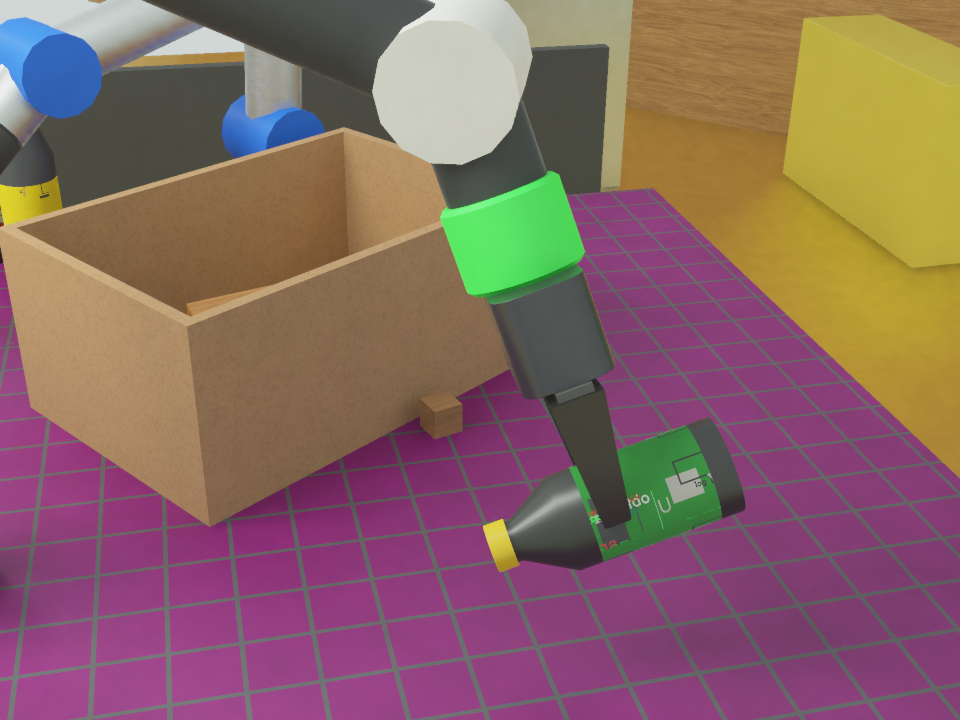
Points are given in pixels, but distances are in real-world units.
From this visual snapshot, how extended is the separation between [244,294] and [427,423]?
208 mm

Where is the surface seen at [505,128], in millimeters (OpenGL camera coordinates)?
(14, 124, -652)

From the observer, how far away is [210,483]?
90.6 cm

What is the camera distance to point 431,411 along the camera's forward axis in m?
1.028

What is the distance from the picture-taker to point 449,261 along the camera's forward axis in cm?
102.9

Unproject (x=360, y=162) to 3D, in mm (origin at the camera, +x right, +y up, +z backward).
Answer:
(-121, 199, -1228)

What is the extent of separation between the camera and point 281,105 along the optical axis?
1232 millimetres

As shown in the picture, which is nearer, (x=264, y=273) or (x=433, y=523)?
(x=433, y=523)

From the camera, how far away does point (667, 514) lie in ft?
2.344

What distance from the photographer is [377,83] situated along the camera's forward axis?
649 millimetres

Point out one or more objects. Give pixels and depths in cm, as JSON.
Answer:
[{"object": "bottle", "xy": [657, 493], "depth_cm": 71.2}]

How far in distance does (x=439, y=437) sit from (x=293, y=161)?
1.110ft

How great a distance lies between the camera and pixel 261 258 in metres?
1.203

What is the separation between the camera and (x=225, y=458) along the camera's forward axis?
90.9cm

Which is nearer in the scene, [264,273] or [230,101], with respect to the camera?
[264,273]

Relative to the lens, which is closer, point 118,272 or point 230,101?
point 118,272

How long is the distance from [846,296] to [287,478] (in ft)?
8.517

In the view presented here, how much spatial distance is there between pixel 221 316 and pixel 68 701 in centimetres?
27.5
